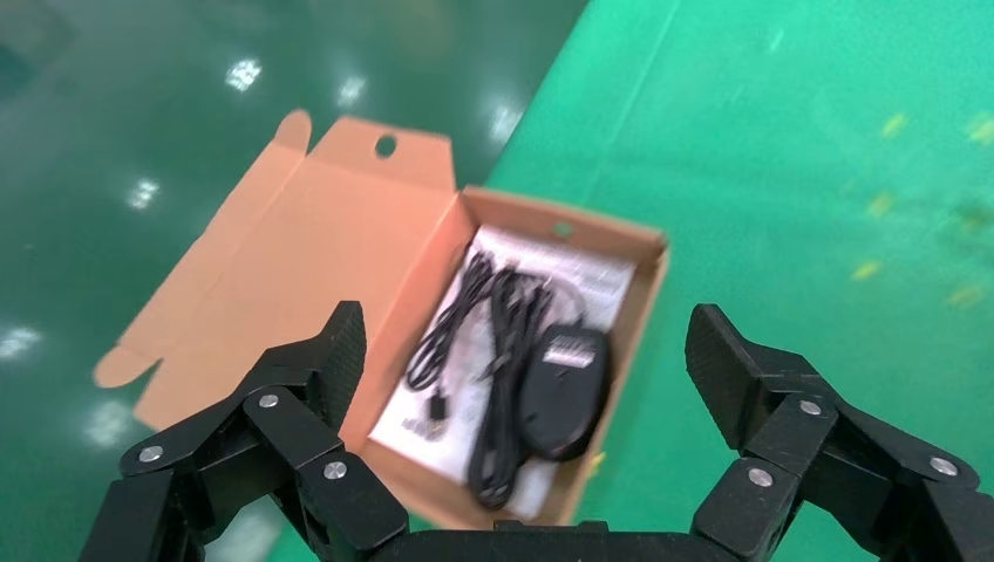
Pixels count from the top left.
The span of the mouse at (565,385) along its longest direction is 100 mm.
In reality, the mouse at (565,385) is 59 mm wide.
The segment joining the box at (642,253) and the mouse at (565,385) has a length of 125 mm.
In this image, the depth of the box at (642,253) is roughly 402 mm.
